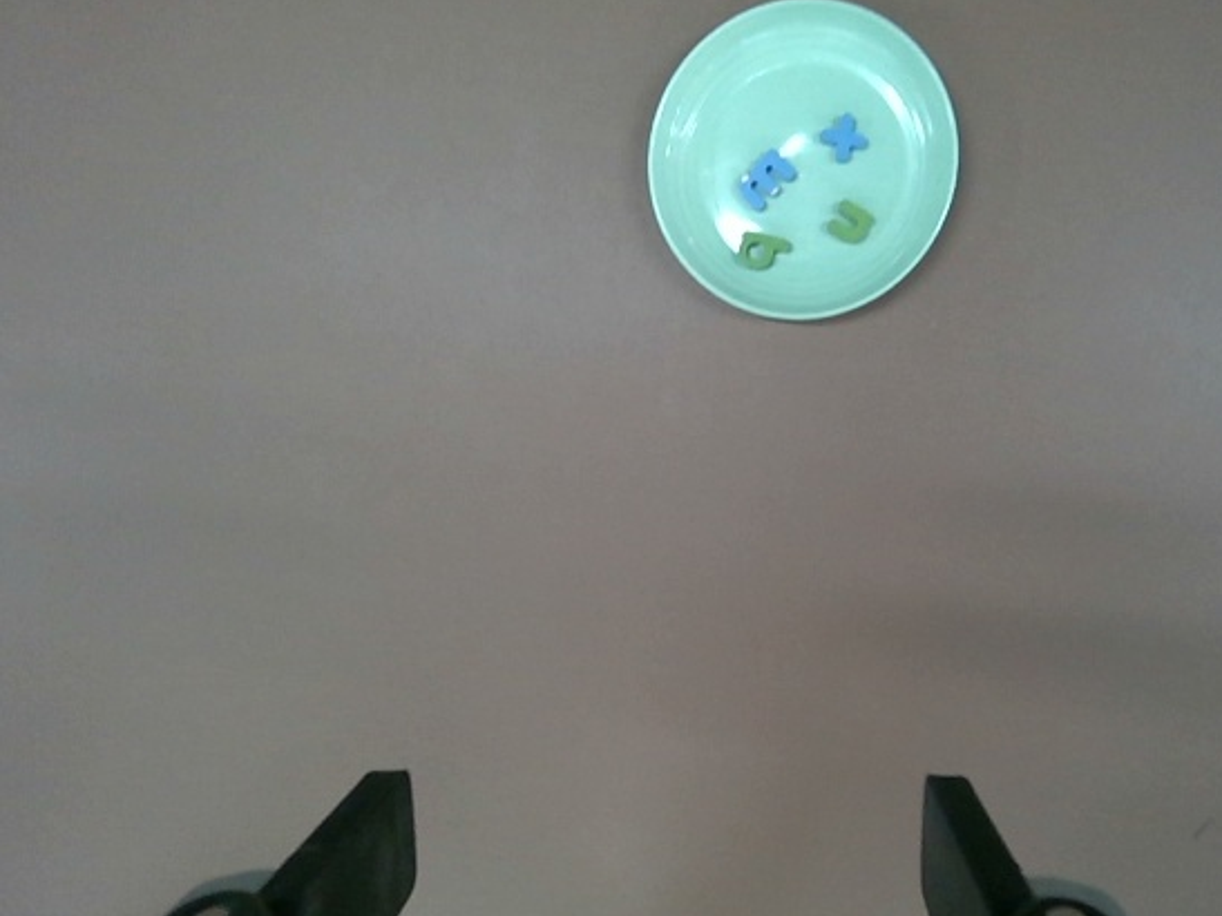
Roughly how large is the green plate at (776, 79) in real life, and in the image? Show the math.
Actual size ≈ 19.9 cm
Edge pixels: (689, 272), (915, 46)
Apparent size = √((915 − 689)² + (272 − 46)²) = 320 px
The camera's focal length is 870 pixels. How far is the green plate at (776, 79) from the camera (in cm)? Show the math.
Depth = focal length × actual size ÷ apparent size = 870 × 19.9 ÷ 320 = 54.1 cm
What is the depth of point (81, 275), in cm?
64.3
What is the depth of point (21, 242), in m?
0.644
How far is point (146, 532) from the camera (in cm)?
67.2
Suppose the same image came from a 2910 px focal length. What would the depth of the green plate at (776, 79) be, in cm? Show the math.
Depth = focal length × actual size ÷ apparent size = 2910 × 19.9 ÷ 320 = 181.0 cm
